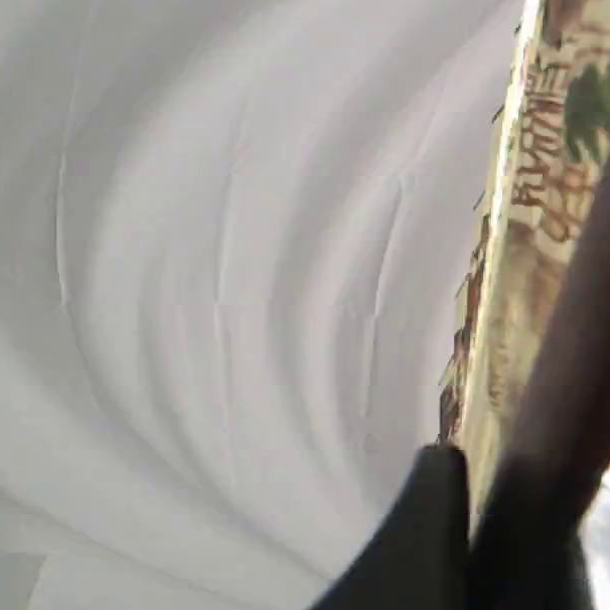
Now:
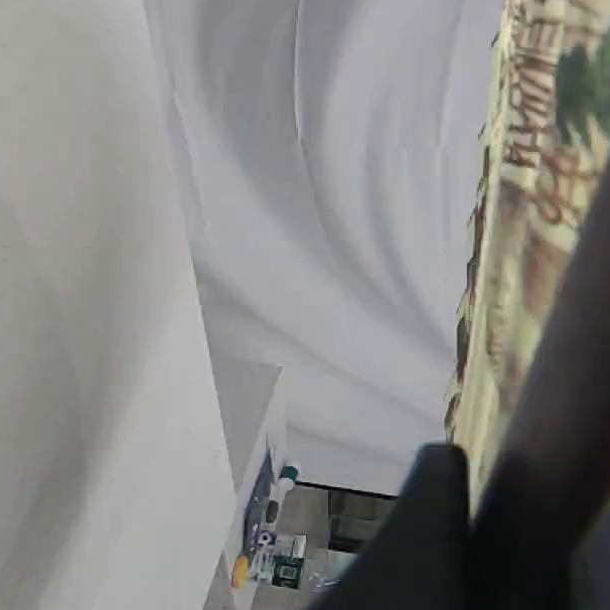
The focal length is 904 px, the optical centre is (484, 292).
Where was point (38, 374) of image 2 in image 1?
out of view
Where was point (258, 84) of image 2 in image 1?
[17, 251]
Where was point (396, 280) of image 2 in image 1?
[177, 446]
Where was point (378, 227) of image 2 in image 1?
[156, 392]
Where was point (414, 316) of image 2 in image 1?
[199, 483]
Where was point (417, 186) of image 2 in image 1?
[196, 347]
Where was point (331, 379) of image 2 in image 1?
[108, 561]
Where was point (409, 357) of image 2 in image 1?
[196, 528]
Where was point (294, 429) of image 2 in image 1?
out of view
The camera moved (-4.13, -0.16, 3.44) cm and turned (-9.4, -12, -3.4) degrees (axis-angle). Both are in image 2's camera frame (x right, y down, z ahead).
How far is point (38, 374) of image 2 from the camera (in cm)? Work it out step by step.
Same point in image 1: out of view, so can't triangulate
Estimated depth: about 43.2 cm
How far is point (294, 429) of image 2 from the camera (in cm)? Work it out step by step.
Same point in image 1: out of view, so can't triangulate
Estimated depth: about 231.0 cm
